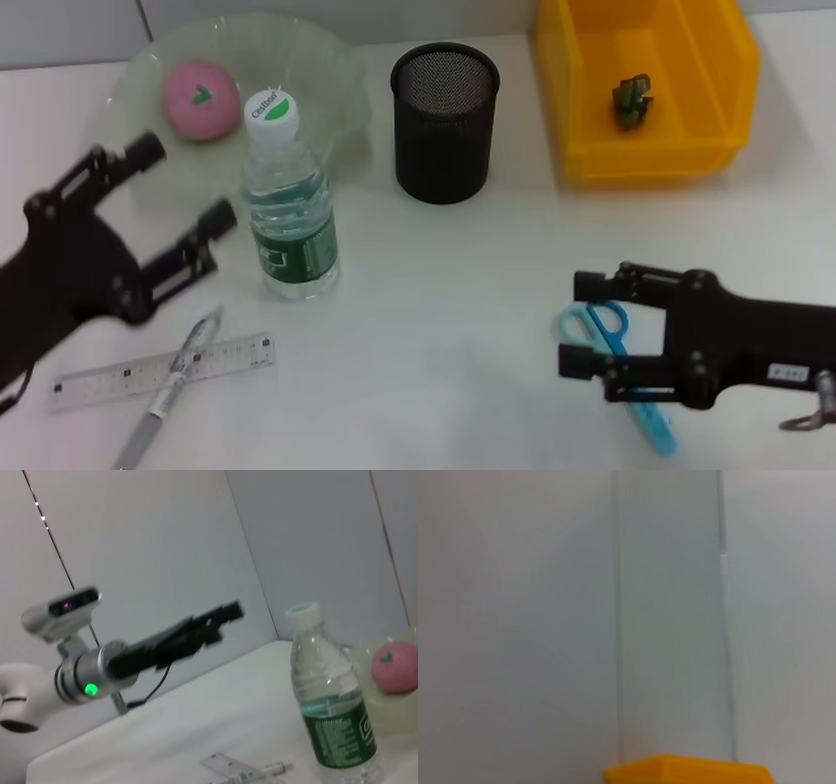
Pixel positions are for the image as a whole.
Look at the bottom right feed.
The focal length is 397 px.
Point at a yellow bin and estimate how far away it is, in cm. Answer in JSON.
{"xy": [692, 772], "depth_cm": 61.6}
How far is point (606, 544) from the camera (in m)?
0.639
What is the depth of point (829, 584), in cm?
81.2
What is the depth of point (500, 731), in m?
0.454
